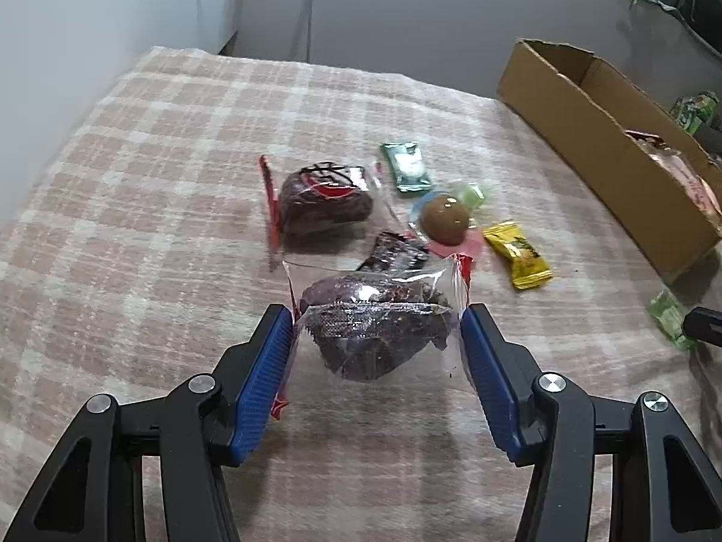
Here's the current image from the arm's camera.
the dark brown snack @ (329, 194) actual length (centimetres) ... 4
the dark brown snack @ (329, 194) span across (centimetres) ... 3
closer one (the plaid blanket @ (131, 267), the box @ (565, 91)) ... plaid blanket
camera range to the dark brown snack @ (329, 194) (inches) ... 7
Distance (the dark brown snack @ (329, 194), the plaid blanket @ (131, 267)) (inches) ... 4
